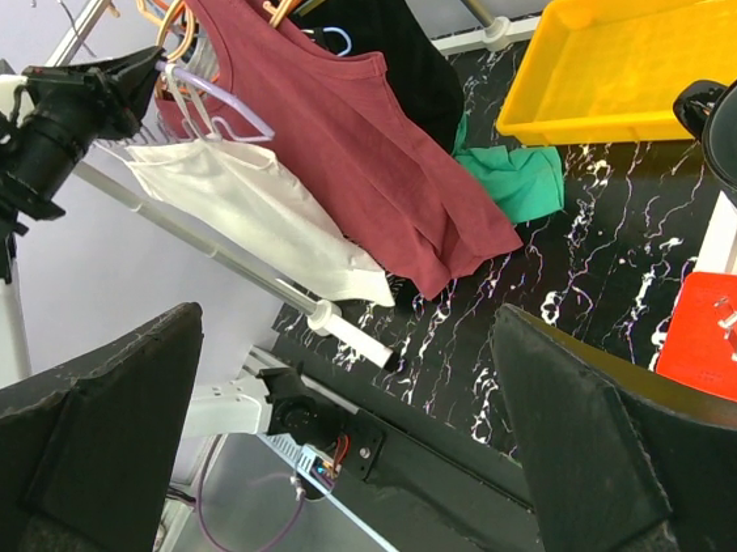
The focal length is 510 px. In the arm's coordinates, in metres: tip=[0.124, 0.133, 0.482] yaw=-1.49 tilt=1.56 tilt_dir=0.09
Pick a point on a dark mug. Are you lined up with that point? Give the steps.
Dark mug: at (719, 114)
Spot straight below the gripper: (732, 533)
Offset right in the image ~ 0.121 m (measured in the arm's xy plane; from this camera angle, the point appears left of the landing spot)
Offset up in the image ~ 0.128 m
Image right, in the arm's axes = (cos(yaw), sin(yaw)) = (cos(-1.49), sin(-1.49)) = (0.081, -0.997)
Image up, in the arm's axes = (-sin(yaw), cos(yaw)) = (0.997, 0.081)
Move = offset right * image right + offset up * image up = 0.121 * (0.081, -0.997) + 0.128 * (0.997, 0.081) = (0.137, -0.110) m
New position = tip + move = (0.124, 0.133) + (0.137, -0.110) = (0.261, 0.023) m
Distance to move = sqrt(0.137**2 + (-0.110)**2) = 0.176 m
Lined up (within 0.02 m)? 0.176 >= 0.02, so no
